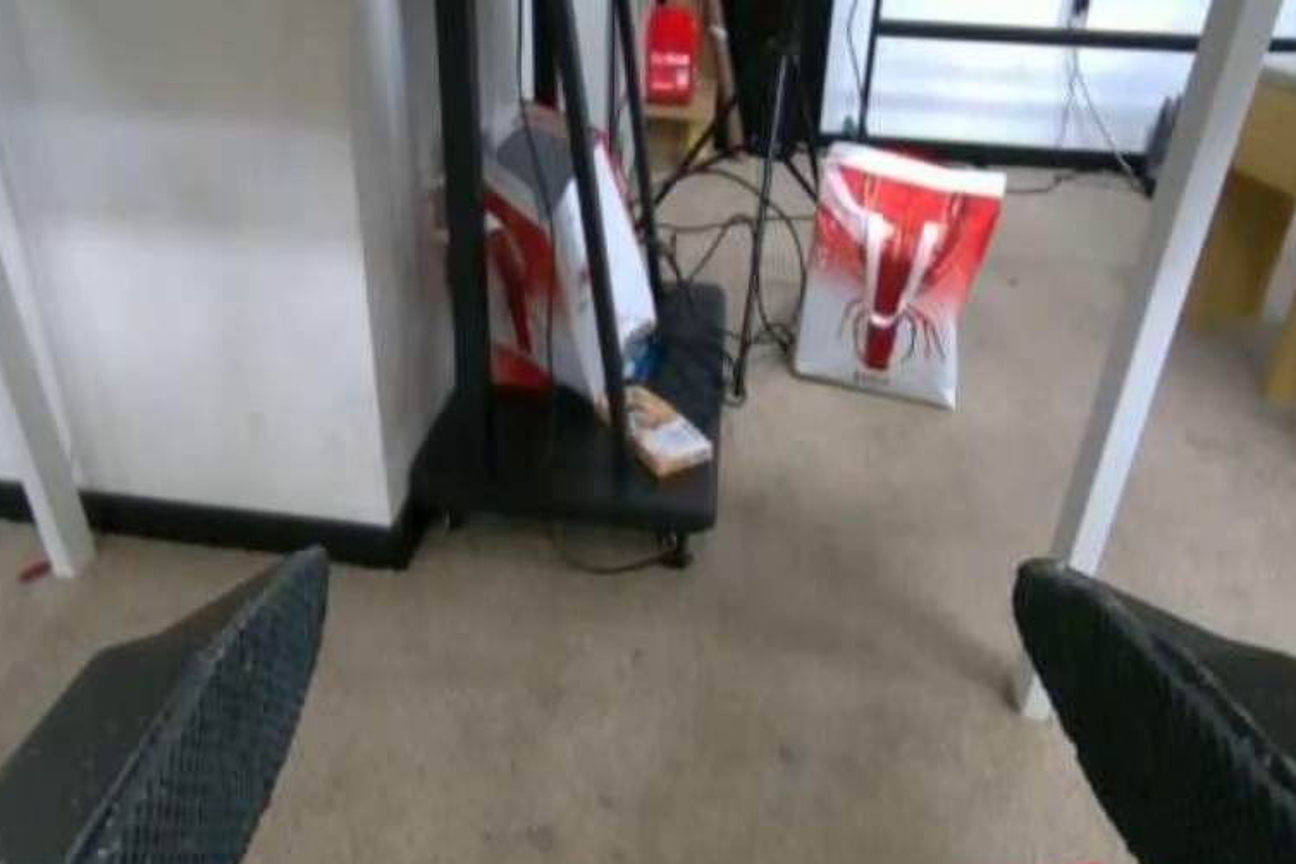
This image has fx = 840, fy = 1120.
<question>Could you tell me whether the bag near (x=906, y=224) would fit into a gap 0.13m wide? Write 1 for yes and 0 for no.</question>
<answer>0</answer>
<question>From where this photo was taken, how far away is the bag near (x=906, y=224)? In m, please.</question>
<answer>1.38</answer>
